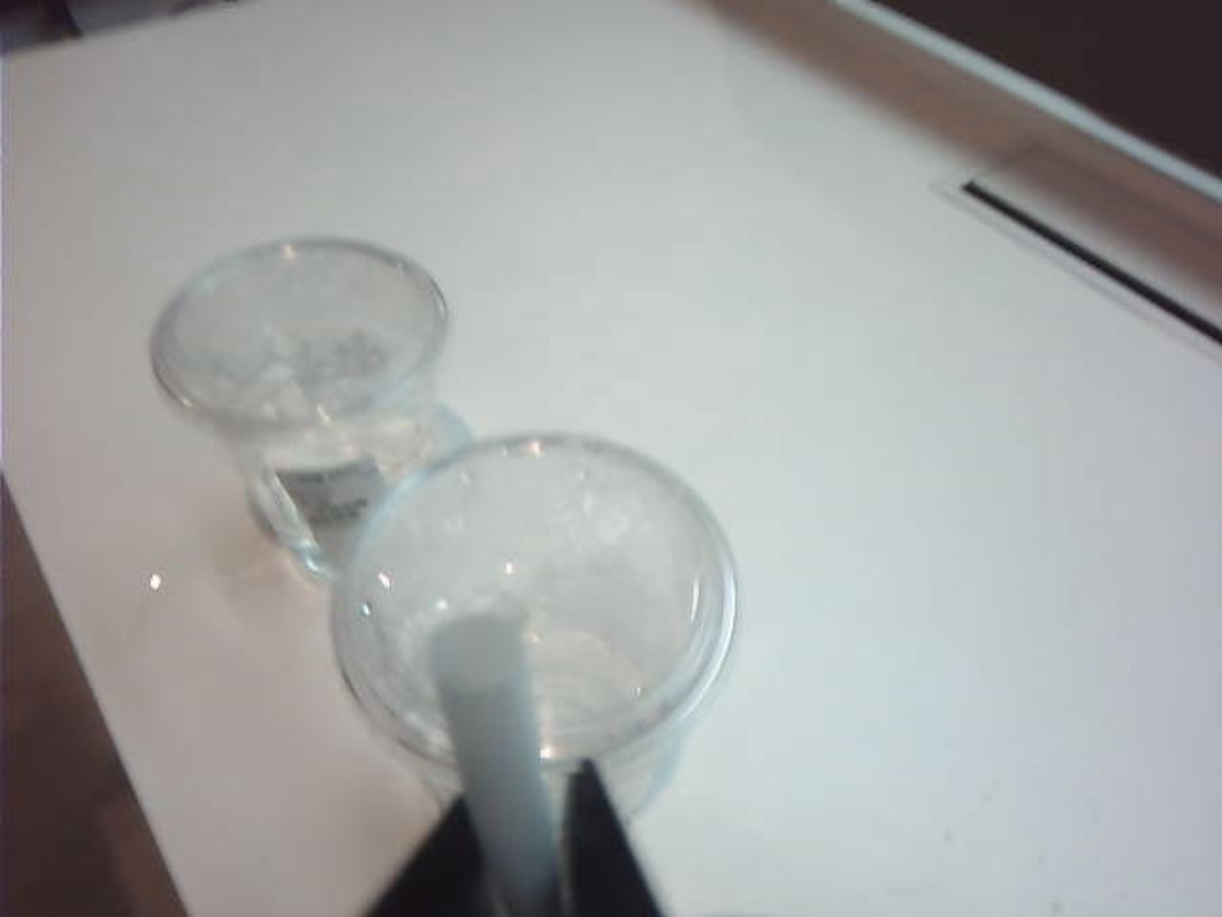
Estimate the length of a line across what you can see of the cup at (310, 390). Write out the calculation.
True size ~ 8.7 cm
Endpoints: (230, 450), (440, 294)
Apparent size = sqrt((440 - 230)**2 + (450 - 294)**2) = 262 px
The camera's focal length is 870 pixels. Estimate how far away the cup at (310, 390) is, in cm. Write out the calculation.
Distance from the camera = focal length * true size / apparent size = 870 * 8.7 / 262 = 28.9 cm
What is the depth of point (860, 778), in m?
0.323
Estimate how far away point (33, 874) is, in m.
0.294
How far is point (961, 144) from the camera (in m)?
0.623
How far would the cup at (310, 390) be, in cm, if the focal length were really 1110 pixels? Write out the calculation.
Distance from the camera = focal length * true size / apparent size = 1110 * 8.7 / 262 = 36.9 cm
